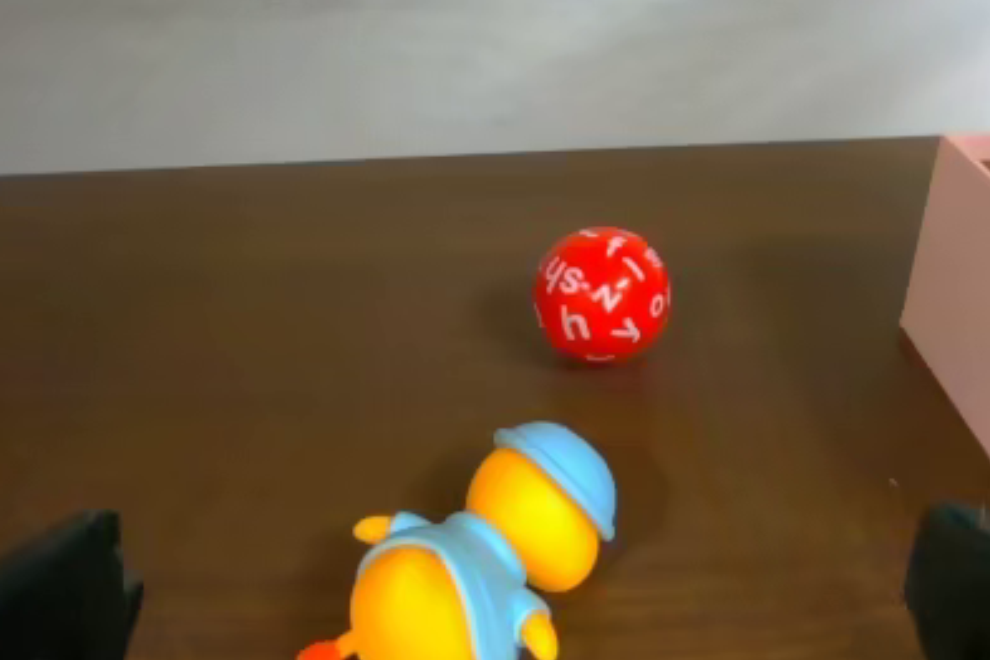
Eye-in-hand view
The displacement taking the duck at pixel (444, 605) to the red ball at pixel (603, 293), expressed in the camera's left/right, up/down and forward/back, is 58 mm right, 86 mm up and 131 mm forward.
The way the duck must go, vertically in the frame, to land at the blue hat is up.
